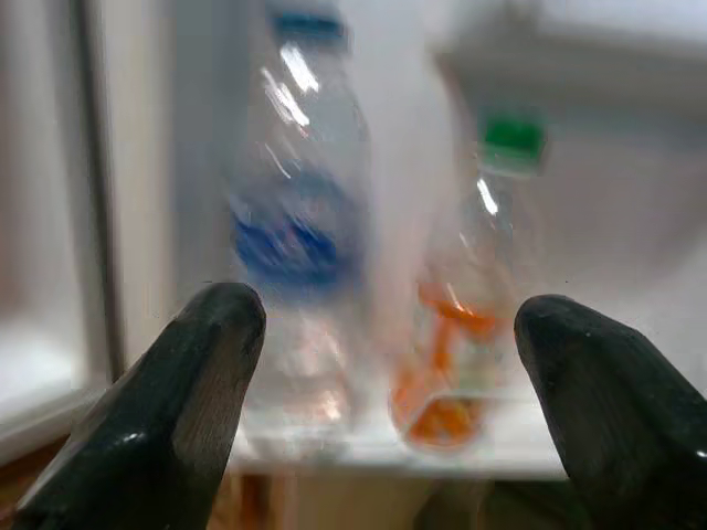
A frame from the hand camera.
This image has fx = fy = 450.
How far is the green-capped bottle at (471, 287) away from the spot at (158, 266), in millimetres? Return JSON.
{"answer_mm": 153}
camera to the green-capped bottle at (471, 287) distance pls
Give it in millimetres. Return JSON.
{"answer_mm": 225}
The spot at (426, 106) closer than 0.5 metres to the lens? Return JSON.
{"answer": true}
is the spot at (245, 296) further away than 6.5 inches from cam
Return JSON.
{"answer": false}
